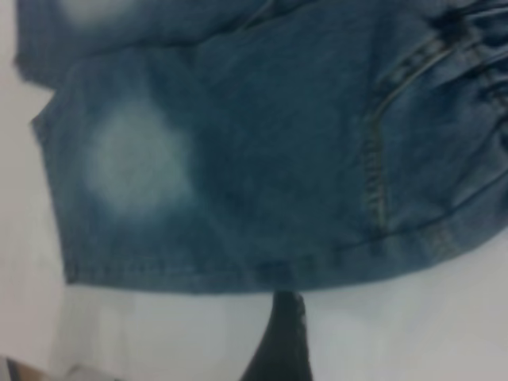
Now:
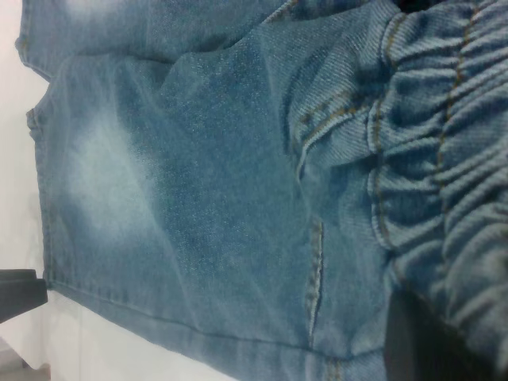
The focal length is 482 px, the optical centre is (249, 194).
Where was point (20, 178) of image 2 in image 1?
[23, 189]
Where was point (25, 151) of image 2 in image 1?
[27, 161]
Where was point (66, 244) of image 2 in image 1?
[87, 236]
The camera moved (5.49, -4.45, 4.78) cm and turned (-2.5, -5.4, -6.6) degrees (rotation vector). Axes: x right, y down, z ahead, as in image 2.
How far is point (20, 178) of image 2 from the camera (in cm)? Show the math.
In image 1: (23, 189)
Lens distortion: small
Corrected for the turn = (23, 189) rotated by (2.5, 5.4, 6.6) degrees = (79, 146)
Disparity in x = 79 - 20 = 59 px
Pixels from centre = 79 - 249 = -170 px
Depth = (focal length * move right - pixels from centre * move ahead) / disparity = (482 * 5.49 - (-170) * 4.78) / 59 = (2646.18 - (-812.6)) / 59 = 3458.78 / 59 = 58.6 cm
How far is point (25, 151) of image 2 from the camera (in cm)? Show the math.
In image 1: (27, 161)
Lens distortion: small
Corrected for the turn = (27, 161) rotated by (2.5, 5.4, 6.6) degrees = (85, 119)
Disparity in x = 85 - 25 = 60 px
Pixels from centre = 85 - 249 = -164 px
Depth = (focal length * move right - pixels from centre * move ahead) / disparity = (482 * 5.49 - (-164) * 4.78) / 60 = (2646.18 - (-783.92)) / 60 = 3430.1 / 60 = 57.2 cm
